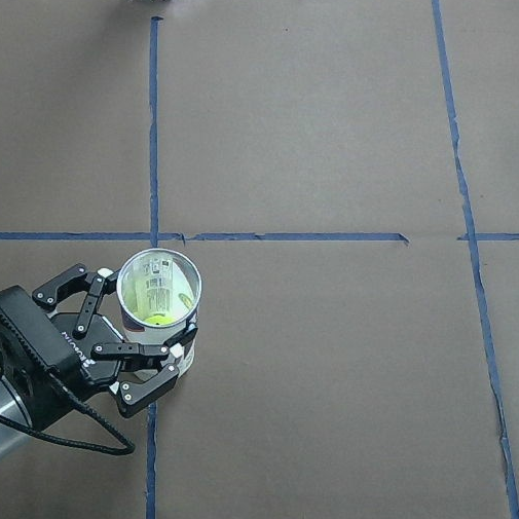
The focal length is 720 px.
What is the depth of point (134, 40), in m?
1.00
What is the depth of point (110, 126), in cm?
95.4
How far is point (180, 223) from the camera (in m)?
0.90
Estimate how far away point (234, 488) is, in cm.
79.1
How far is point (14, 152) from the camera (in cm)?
94.0
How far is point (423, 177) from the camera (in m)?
0.93
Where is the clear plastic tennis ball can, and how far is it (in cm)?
(153, 285), 71.7 cm
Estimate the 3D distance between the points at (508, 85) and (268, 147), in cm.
34.7
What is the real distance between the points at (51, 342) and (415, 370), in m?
0.49
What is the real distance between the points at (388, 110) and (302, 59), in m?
0.14
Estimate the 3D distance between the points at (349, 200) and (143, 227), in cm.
26.6
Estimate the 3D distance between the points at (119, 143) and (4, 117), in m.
0.16
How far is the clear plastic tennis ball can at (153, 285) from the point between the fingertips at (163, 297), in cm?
4.2
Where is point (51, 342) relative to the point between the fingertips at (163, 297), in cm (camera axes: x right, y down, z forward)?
-8.1, 3.8, -15.0
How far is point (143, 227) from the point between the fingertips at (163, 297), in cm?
24.5
